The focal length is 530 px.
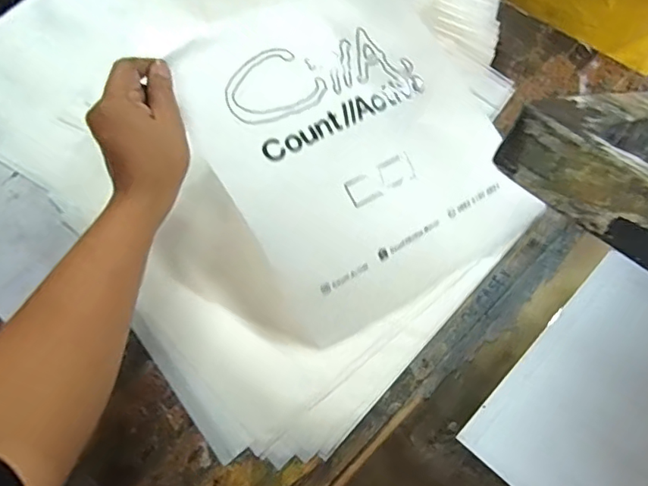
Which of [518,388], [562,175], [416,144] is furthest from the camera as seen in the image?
[416,144]

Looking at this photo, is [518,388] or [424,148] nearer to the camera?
[518,388]

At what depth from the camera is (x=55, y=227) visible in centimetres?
62.3

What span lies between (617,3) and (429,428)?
2.127 ft

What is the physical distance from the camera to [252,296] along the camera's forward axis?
0.541m

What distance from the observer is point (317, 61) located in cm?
53.7

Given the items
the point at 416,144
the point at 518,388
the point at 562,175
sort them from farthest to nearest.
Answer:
the point at 416,144
the point at 518,388
the point at 562,175

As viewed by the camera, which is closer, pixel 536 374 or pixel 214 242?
pixel 536 374

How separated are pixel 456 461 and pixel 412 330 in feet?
0.419

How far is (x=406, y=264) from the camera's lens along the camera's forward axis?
0.523m

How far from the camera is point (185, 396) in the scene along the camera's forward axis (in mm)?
512

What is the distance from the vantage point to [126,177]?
0.493m

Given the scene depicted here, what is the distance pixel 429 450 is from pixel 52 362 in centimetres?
30.3

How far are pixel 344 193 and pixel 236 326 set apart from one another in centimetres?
16.7

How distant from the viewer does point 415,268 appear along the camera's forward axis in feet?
1.724

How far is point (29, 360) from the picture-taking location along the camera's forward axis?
0.401 m

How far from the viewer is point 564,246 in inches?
21.32

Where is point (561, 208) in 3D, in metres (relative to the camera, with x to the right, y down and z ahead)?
(0.096, -0.014, 0.204)

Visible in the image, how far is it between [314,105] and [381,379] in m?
0.267

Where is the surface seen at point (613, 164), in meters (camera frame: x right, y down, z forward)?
(0.108, -0.030, 0.188)

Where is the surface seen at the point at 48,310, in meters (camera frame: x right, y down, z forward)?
(-0.199, 0.051, 0.426)

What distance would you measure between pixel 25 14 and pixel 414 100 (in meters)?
0.606

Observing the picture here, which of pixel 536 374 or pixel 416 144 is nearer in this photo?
pixel 536 374
